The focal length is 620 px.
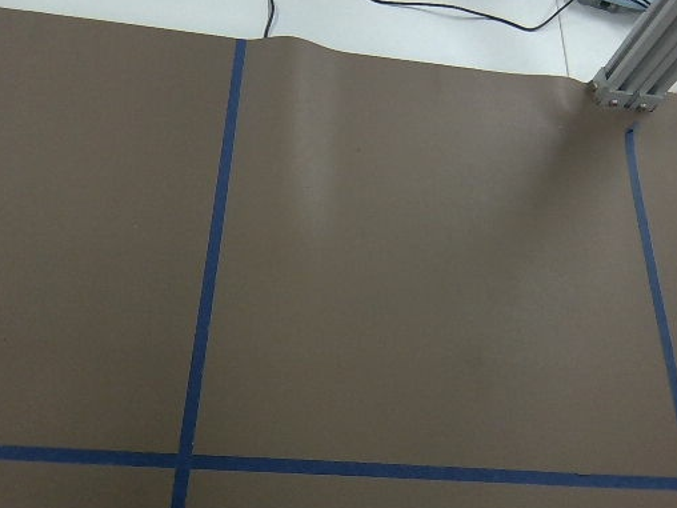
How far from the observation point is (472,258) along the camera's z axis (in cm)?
54.5

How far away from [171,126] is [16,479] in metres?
0.31

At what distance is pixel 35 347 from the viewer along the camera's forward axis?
0.47 metres

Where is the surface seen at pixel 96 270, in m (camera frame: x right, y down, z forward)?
(-0.192, 0.013, 0.497)

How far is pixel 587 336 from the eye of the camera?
52.7cm

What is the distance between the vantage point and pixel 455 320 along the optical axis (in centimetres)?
51.7

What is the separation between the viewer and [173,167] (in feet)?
1.79

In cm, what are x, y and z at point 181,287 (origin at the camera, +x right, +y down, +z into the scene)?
(-12.5, 2.7, 50.0)

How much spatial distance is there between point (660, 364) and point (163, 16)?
2.150 ft

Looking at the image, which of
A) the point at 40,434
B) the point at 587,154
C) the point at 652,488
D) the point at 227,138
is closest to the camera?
the point at 40,434

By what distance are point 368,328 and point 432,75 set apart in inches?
11.01

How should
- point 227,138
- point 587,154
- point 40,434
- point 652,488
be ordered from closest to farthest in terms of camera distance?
1. point 40,434
2. point 652,488
3. point 227,138
4. point 587,154

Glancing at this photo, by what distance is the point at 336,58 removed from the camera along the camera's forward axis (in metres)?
0.62

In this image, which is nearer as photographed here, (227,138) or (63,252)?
(63,252)

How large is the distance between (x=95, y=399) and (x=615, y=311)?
434mm

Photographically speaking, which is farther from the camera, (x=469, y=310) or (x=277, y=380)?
(x=469, y=310)

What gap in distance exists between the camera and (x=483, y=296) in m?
0.53

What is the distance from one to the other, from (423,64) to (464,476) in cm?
39.8

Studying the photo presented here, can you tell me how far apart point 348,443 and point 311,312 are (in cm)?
10.7

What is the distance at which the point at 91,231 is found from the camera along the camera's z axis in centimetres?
51.1

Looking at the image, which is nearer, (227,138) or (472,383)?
(472,383)

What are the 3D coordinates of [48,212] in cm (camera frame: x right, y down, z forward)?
(-23.6, -3.4, 51.3)

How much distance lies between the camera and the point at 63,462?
43.5 cm
